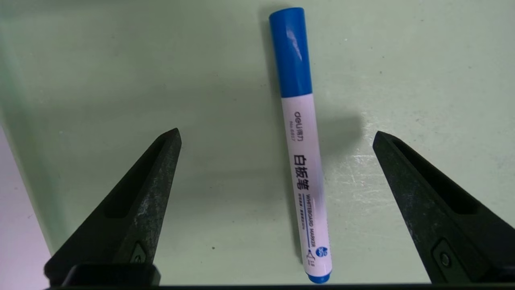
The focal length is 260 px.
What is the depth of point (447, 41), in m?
0.130
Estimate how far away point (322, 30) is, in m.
0.129
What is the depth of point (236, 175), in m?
0.149
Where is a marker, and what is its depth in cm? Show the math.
Pixel: (302, 141)
Opposite edges: (287, 147), (318, 144)
Apparent size = √((318 - 287)² + (147 - 144)²) = 31 px
Real size ≈ 1.5 cm
Distance from the camera = focal length · real size / apparent size = 260 · 1.5 / 31 = 12.6 cm
